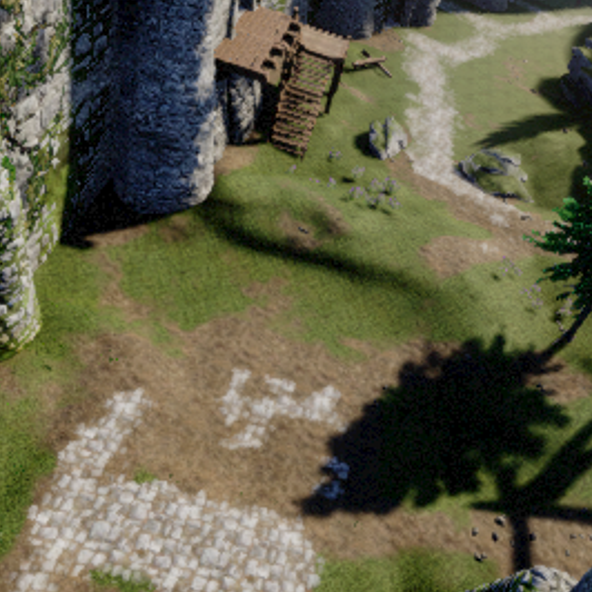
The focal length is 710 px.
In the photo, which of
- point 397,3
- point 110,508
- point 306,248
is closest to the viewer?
point 110,508

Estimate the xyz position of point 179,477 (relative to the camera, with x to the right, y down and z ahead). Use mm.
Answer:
(-3078, 5070, 20201)

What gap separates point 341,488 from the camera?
21.0m

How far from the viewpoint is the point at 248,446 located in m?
21.8

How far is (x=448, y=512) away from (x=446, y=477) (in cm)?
164

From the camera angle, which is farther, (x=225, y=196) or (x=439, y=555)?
(x=225, y=196)

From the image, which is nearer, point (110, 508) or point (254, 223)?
point (110, 508)

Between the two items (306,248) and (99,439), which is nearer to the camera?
(99,439)

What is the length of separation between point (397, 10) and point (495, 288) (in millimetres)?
31352

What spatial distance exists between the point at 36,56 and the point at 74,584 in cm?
1390

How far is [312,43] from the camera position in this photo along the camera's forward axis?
38.3m

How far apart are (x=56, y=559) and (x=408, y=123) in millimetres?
31246

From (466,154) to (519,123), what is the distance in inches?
273

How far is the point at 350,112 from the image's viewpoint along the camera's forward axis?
4039 centimetres

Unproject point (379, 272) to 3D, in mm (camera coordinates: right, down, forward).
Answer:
(3625, -913, 29404)

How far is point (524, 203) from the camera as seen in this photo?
37.5 m

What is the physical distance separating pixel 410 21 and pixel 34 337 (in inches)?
1629

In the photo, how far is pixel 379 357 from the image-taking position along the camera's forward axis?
26.0m

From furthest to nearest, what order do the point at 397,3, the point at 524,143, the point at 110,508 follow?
the point at 397,3
the point at 524,143
the point at 110,508

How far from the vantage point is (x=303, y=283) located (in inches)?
1126

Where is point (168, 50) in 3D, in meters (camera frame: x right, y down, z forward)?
(-4.13, -8.33, 25.74)

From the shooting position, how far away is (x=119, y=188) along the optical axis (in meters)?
29.1

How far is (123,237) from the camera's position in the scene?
1096 inches
